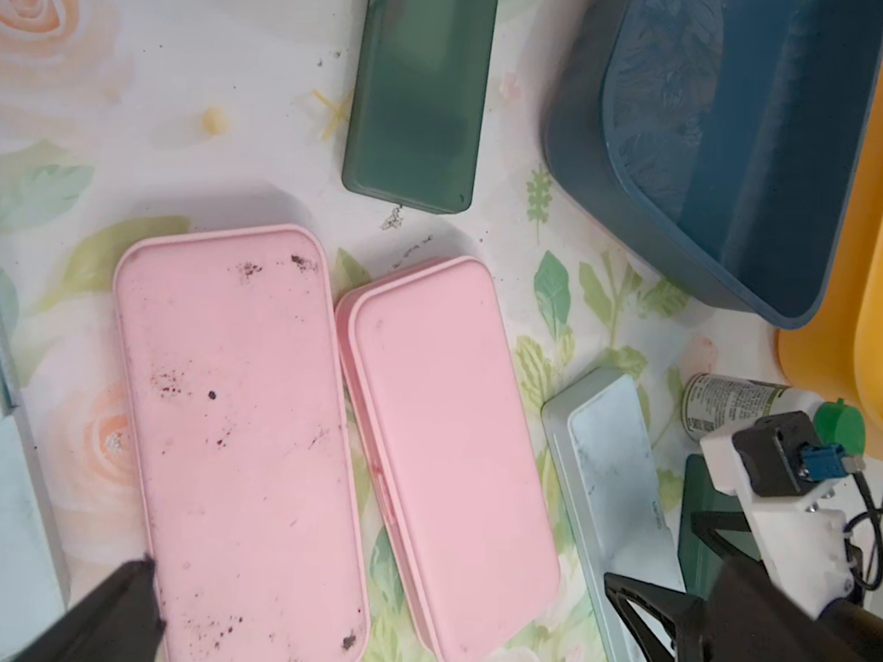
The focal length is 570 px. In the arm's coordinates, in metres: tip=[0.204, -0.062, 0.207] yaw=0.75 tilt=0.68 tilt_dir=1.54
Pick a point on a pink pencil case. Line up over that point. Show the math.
Pink pencil case: at (421, 324)
Going straight down, the gripper lands at: (246, 397)
Error right in the picture ≈ 0.084 m
Error up in the picture ≈ 0.024 m
Picture right, in the arm's axes = (cos(yaw), sin(yaw)) = (cos(0.75), sin(0.75)) = (0.732, 0.682)
Picture up, in the arm's axes = (-sin(yaw), cos(yaw)) = (-0.682, 0.732)
Move = error right * picture right + error up * picture up = 0.084 * (0.732, 0.682) + 0.024 * (-0.682, 0.732) = (0.045, 0.075) m
New position = tip + move = (0.204, -0.062) + (0.045, 0.075) = (0.249, 0.013) m
Distance to move = sqrt(0.045^2 + 0.075^2) = 0.087 m
Lined up to begin with (within 0.02 m)? 0.087 >= 0.02, so no
